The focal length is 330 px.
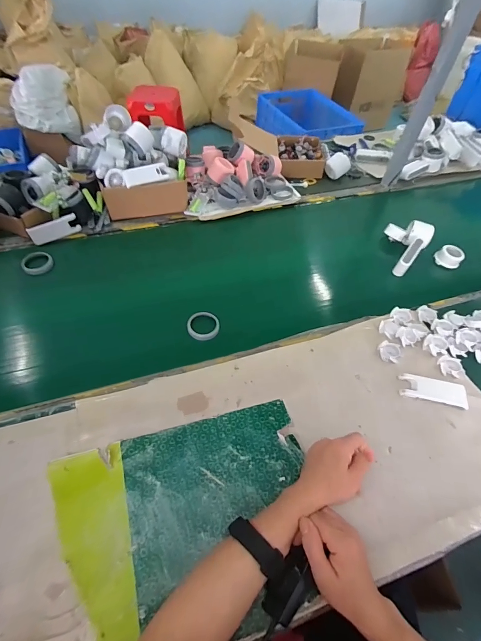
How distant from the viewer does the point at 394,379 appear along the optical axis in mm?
560

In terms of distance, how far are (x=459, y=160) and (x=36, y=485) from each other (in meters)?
1.336

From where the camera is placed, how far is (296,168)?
0.940 m

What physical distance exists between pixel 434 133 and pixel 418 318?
711 millimetres

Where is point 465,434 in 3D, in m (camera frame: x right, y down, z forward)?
(0.344, 0.174, 0.513)

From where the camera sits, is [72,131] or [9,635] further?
[72,131]

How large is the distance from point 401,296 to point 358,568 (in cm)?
58.6

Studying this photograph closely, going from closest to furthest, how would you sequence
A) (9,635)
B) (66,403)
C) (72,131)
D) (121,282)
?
(9,635), (66,403), (121,282), (72,131)

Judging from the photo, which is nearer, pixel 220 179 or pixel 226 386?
pixel 226 386

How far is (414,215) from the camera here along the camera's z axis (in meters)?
1.043

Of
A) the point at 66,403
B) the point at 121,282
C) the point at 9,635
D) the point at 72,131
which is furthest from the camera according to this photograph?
the point at 72,131

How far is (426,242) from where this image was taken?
0.751m

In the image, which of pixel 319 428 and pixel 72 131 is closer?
pixel 319 428

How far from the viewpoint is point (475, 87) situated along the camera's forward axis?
48.16 inches

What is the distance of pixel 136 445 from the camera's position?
45.5cm

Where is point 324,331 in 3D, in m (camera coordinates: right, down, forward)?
(0.155, 0.021, 0.611)

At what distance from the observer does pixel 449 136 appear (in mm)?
1003

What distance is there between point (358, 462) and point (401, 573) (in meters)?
0.132

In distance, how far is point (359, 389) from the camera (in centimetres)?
54.4

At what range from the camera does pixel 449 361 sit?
0.584 meters

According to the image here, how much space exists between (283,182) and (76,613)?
924mm

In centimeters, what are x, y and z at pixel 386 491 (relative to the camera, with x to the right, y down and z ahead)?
(19.9, 23.5, 45.5)

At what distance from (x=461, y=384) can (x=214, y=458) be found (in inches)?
16.87
